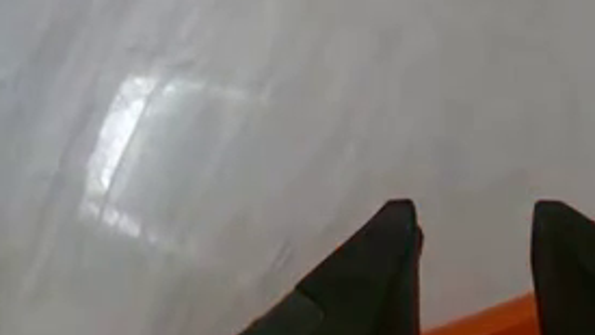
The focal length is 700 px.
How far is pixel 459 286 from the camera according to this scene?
0.177 meters

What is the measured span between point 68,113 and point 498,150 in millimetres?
110

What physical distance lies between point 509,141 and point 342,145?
1.76 inches

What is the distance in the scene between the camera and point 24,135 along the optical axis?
18.3cm

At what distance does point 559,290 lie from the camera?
0.088 m

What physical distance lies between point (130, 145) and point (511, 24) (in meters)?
0.106

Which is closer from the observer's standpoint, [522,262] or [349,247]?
[349,247]

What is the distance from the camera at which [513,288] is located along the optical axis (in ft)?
0.580

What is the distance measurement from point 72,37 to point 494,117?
11.1 centimetres

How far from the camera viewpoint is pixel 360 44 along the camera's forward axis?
187 millimetres

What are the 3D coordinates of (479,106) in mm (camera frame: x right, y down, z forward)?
(49, -16, 184)

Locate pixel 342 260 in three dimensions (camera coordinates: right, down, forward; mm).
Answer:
(6, 11, 85)

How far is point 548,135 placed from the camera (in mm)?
183

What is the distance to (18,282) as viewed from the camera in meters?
0.178

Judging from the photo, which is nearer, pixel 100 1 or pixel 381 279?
pixel 381 279

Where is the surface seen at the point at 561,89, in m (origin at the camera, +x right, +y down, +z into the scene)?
(0.073, -0.021, 0.184)

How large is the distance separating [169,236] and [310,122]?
1.75 inches

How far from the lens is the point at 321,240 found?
0.588ft

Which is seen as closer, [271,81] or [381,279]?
[381,279]

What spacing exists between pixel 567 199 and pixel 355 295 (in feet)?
0.408

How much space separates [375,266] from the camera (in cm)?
8.1
